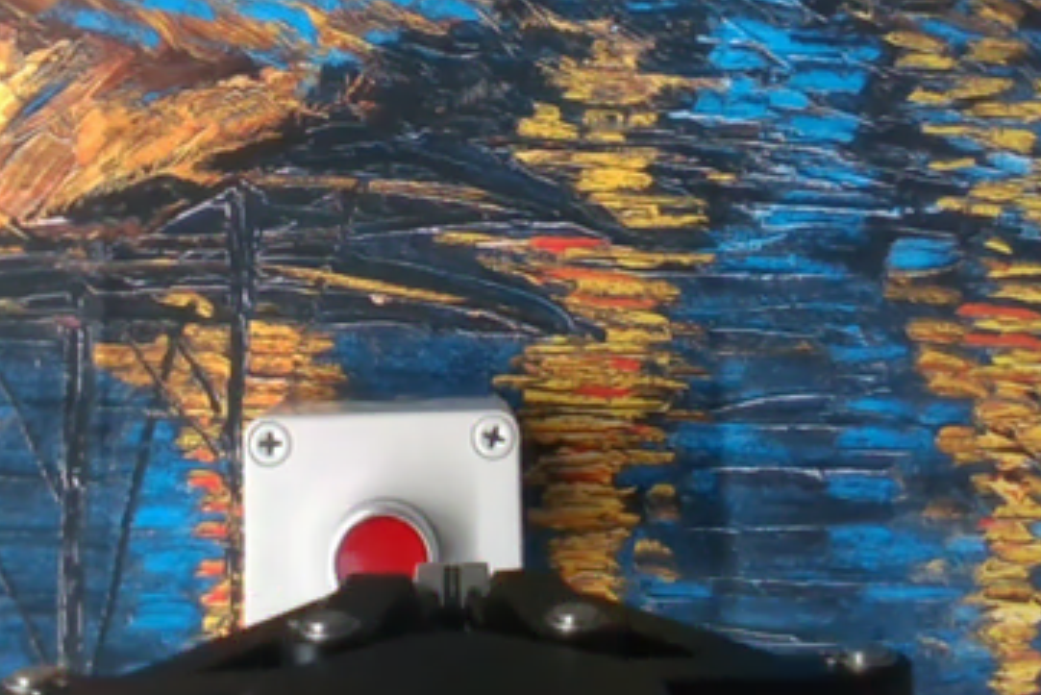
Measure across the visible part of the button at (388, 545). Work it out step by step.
Real span ≈ 2.1 cm
Endpoints: (339, 549), (426, 542)
Span in pixels = sqrt((426 - 339)^2 + (549 - 542)^2) = 87 px
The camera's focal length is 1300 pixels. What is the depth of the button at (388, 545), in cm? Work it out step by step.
Depth = focal length * real span / span in pixels = 1300 * 2.1 / 87 = 31.4 cm
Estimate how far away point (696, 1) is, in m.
0.407
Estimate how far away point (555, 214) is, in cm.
40.2
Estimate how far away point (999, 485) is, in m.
0.403
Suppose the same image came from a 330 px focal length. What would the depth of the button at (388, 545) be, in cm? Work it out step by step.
Depth = focal length * real span / span in pixels = 330 * 2.1 / 87 = 8.0 cm
